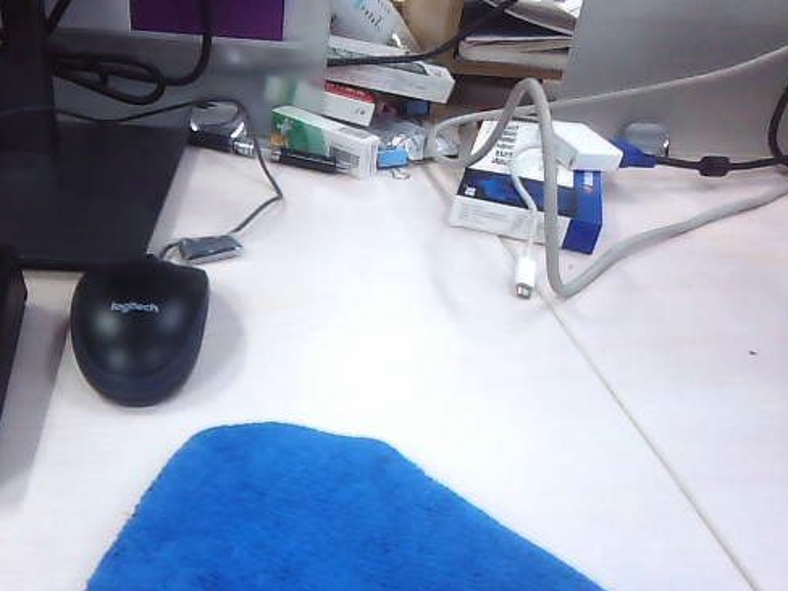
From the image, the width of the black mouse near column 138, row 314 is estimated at 2.3 inches.
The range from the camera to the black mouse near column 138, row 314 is 12.7 inches.
